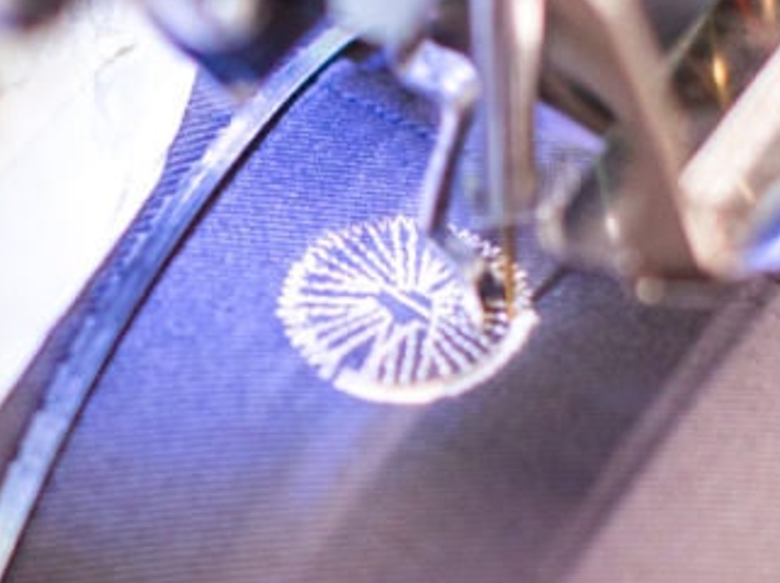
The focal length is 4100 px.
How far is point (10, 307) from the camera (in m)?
0.411
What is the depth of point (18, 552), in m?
0.411
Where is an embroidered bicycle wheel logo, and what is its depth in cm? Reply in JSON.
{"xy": [399, 314], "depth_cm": 41.5}
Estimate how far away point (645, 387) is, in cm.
41.3
